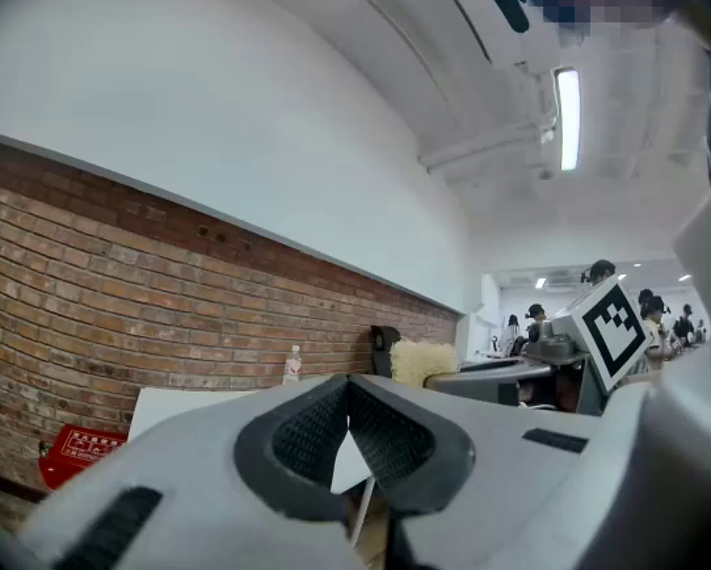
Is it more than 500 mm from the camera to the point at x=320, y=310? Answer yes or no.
Yes.

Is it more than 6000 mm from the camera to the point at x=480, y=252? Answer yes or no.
No.

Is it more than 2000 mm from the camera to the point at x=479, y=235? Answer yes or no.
Yes.

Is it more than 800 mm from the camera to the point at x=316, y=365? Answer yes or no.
Yes.

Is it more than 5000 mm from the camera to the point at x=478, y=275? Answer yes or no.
No.

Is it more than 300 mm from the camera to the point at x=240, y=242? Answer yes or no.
Yes.

